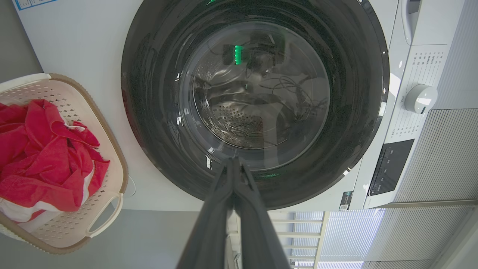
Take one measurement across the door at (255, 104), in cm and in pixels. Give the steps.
Actual span ≈ 41.8 cm
Edge pixels: (129, 104), (380, 104)
Apparent span = 380 − 129 = 251 px
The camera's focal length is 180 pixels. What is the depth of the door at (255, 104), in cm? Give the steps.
Depth = focal length × actual span ÷ apparent span = 180 × 41.8 ÷ 251 = 30.0 cm
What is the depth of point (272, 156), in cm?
38.5
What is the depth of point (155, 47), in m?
0.272
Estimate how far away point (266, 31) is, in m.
0.291
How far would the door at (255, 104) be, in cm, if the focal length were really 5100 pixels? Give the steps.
Depth = focal length × actual span ÷ apparent span = 5100 × 41.8 ÷ 251 = 849.3 cm
